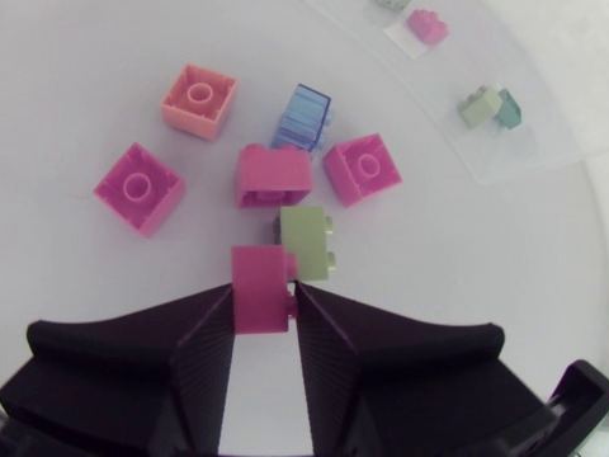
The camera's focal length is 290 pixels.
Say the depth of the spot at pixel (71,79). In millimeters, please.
Close to 123 millimetres.

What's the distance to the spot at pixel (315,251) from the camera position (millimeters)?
About 123 millimetres.

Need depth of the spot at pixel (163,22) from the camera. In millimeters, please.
I'd estimate 150 millimetres.

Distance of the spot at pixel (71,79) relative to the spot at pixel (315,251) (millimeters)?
They're about 187 millimetres apart.

